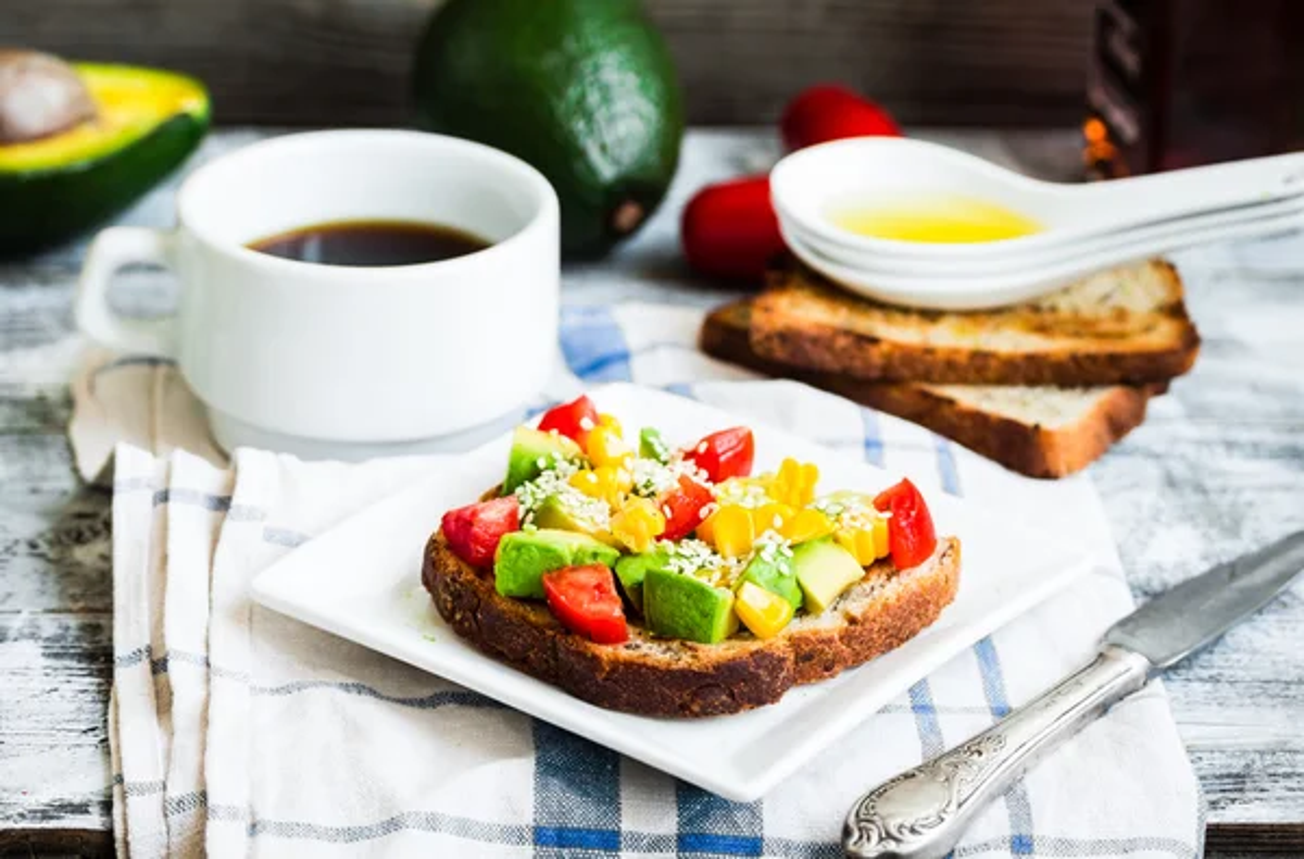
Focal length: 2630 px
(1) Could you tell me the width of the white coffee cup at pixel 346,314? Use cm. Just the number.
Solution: 8
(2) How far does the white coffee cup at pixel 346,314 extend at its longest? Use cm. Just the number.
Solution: 11
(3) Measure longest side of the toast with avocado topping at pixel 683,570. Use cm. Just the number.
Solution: 11
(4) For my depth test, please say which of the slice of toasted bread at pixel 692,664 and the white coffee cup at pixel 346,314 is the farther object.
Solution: white coffee cup
